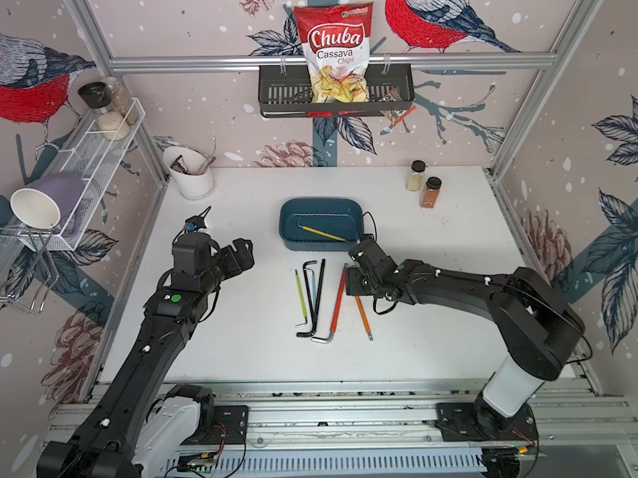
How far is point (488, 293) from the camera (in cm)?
51.1
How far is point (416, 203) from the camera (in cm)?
113.8
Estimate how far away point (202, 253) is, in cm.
61.8
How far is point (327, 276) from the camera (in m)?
0.981
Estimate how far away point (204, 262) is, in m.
0.627
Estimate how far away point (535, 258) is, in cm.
106.6
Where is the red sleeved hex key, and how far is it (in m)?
(336, 309), 0.913 m
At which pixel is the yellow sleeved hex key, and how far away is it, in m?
(297, 219), 1.092 m
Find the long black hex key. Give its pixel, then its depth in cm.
(323, 262), 100.3 cm
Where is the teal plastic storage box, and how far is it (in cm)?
(304, 223), 109.8 cm
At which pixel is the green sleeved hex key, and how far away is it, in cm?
(300, 293), 94.7 cm
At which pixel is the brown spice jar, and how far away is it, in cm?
(429, 200), 110.1 cm
